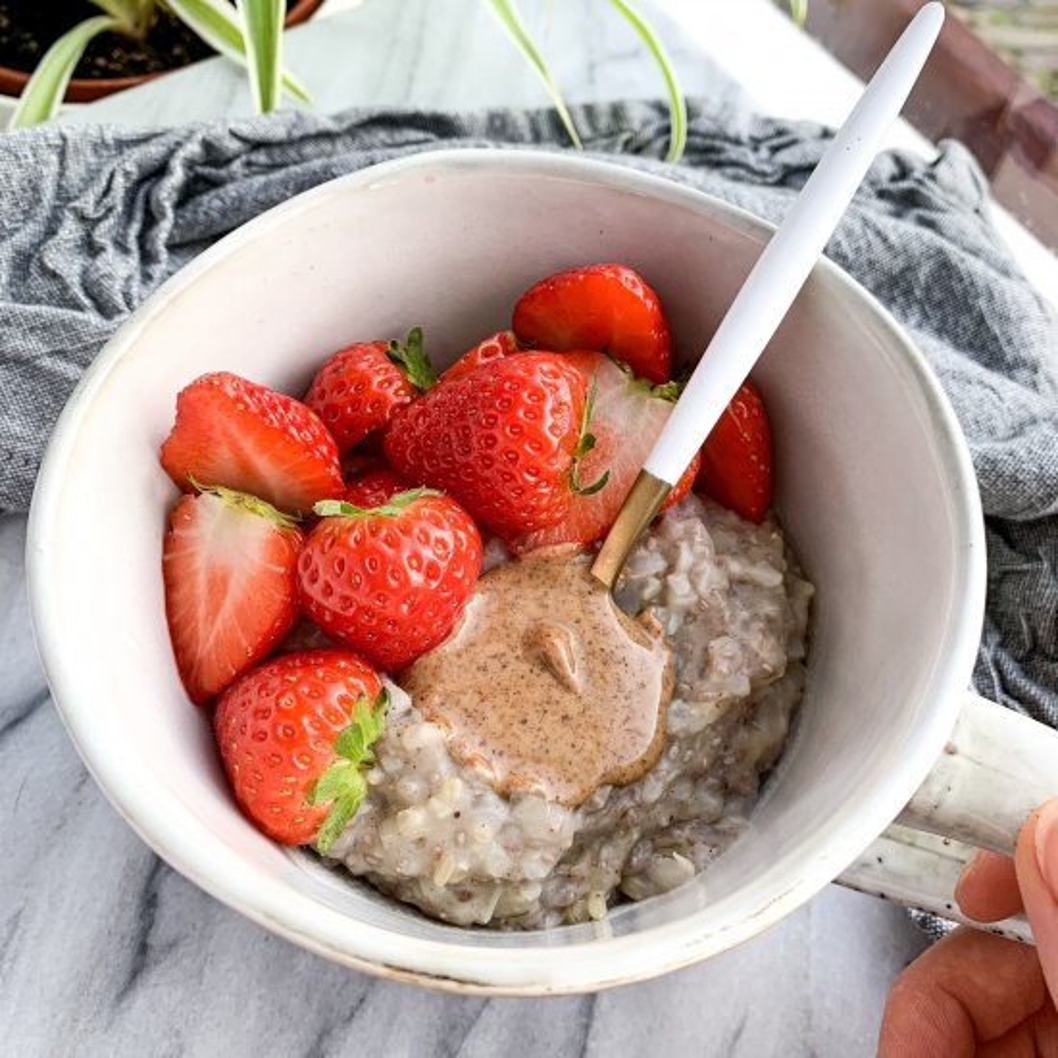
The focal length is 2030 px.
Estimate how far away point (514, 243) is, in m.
0.366
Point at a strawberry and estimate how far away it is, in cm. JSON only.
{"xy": [227, 585], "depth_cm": 32.8}
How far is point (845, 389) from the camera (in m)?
0.345
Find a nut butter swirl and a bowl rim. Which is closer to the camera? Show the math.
Nut butter swirl: at (549, 683), depth: about 33.4 cm
Bowl rim: at (535, 957), depth: about 28.3 cm
Comparison: 28.3 < 33.4
Closer to the camera: bowl rim
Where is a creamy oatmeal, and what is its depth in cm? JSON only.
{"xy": [628, 822], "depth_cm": 33.5}
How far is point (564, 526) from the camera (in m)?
0.347
